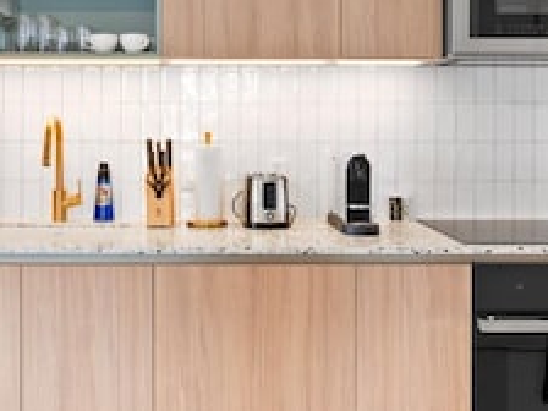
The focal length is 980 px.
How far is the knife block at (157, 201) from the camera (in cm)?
327.1
